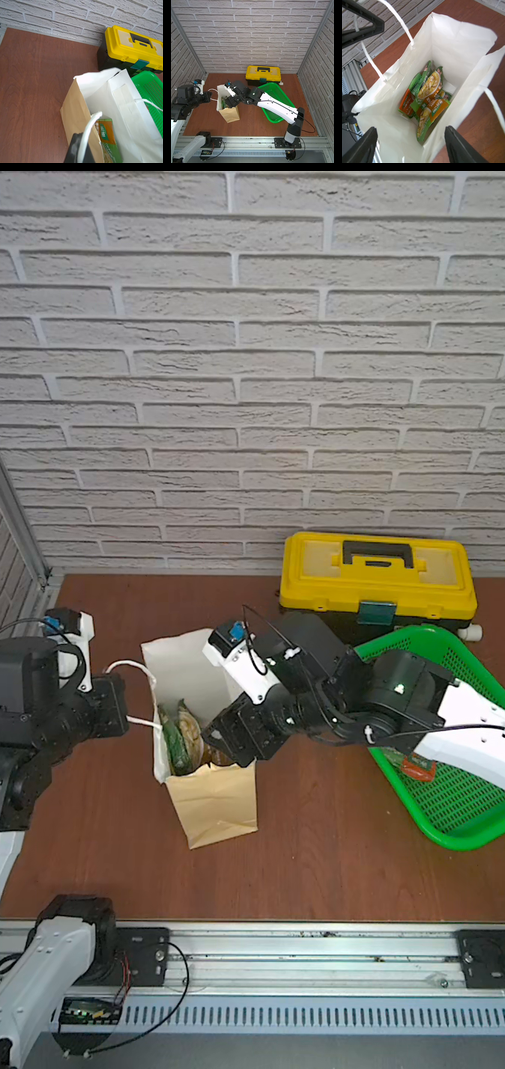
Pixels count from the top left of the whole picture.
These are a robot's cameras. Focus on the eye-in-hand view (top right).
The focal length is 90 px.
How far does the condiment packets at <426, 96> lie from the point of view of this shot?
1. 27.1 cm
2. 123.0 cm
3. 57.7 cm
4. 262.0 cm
1.
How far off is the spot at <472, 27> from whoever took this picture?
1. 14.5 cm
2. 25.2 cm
1.
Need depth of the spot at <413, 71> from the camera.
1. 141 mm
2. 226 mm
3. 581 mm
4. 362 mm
2.
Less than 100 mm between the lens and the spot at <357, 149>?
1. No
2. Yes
2.
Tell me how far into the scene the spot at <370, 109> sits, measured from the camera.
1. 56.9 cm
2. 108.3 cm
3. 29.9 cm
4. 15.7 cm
4.
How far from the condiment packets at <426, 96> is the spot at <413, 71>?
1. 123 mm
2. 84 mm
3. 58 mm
2.
